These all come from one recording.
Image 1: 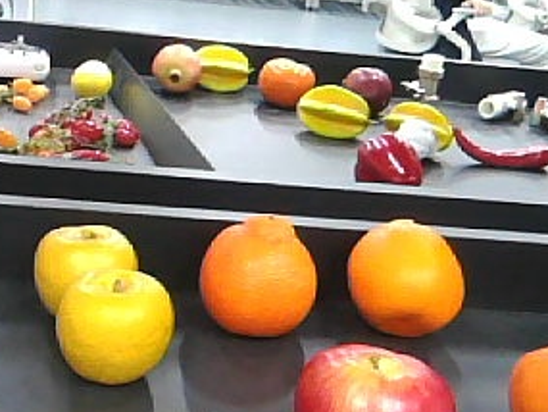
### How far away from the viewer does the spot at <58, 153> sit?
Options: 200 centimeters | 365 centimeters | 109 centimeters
109 centimeters

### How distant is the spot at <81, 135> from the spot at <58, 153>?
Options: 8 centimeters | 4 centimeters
8 centimeters

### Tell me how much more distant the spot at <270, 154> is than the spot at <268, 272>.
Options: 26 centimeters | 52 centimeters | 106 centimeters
52 centimeters

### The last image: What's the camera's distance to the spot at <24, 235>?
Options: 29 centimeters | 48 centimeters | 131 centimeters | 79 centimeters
79 centimeters

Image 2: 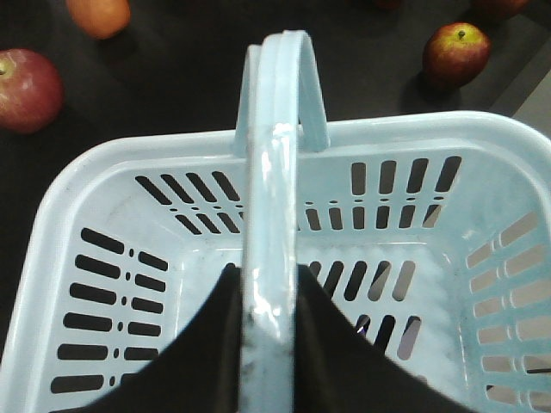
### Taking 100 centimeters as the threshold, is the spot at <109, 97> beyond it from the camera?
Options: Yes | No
No

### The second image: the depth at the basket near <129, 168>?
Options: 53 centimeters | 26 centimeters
26 centimeters

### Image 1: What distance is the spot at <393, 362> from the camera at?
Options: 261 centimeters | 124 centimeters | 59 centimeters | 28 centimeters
59 centimeters

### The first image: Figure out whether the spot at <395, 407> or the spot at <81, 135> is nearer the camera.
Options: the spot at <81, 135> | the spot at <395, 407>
the spot at <395, 407>

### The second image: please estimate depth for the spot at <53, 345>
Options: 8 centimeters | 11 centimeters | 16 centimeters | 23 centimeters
23 centimeters

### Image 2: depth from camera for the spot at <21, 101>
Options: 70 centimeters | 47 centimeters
47 centimeters

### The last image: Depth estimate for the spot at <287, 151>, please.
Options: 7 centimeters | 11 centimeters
11 centimeters

